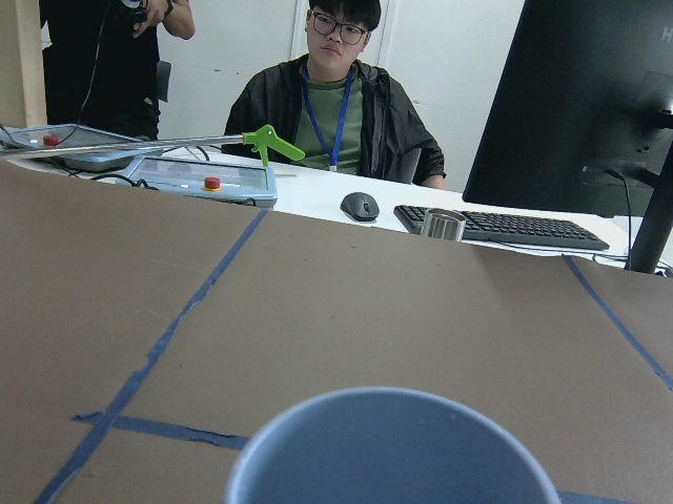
farthest of pixel (x=651, y=102) and pixel (x=424, y=210): pixel (x=424, y=210)
farther item, pixel (x=407, y=201) vs pixel (x=131, y=121): pixel (x=131, y=121)
pixel (x=610, y=139) camera depth: 0.71 meters
lens-to-pixel (x=444, y=361) distance: 0.38 meters
pixel (x=590, y=228) depth (from camera): 1.15 meters
